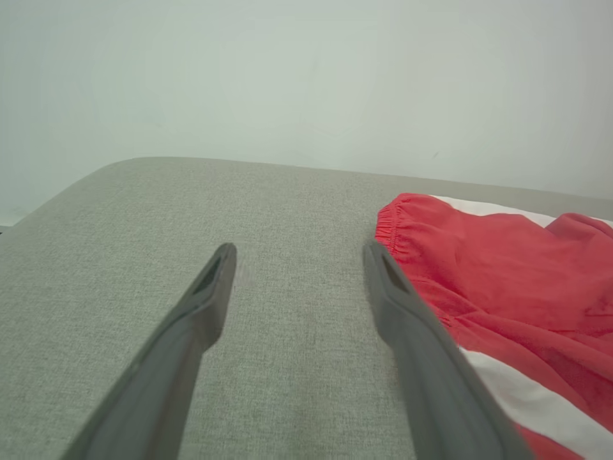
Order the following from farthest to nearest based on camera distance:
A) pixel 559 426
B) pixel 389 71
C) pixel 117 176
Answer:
pixel 389 71 > pixel 117 176 > pixel 559 426

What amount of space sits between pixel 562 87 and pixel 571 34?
0.09 metres

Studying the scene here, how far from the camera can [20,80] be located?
57.3 cm

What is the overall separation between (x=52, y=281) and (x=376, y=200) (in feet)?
1.10

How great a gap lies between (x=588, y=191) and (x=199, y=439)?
88.7 centimetres

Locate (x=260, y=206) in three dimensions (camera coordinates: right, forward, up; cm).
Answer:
(-5.2, 34.9, 2.7)

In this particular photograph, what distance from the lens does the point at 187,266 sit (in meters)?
0.26

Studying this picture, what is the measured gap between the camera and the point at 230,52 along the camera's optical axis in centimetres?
56.1

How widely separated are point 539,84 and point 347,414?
2.277 feet

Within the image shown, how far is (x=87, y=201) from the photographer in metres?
0.35

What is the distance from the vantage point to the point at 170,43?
0.55m

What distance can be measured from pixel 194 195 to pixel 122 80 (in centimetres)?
39.0

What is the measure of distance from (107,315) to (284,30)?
539 millimetres

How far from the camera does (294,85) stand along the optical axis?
23.15 inches

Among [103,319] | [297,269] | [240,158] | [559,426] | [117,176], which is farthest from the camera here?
[240,158]

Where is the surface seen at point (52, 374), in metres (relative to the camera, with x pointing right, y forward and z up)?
(-0.155, 0.174, -0.088)

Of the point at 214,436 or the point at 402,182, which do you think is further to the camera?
the point at 402,182

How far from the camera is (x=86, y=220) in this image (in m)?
0.31

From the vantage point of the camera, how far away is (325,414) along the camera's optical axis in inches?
6.99

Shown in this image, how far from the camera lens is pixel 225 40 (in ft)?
1.81

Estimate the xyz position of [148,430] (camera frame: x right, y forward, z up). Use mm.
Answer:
(-28, 51, -35)

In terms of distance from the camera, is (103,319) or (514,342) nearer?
(514,342)

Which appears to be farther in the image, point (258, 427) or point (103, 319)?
point (103, 319)
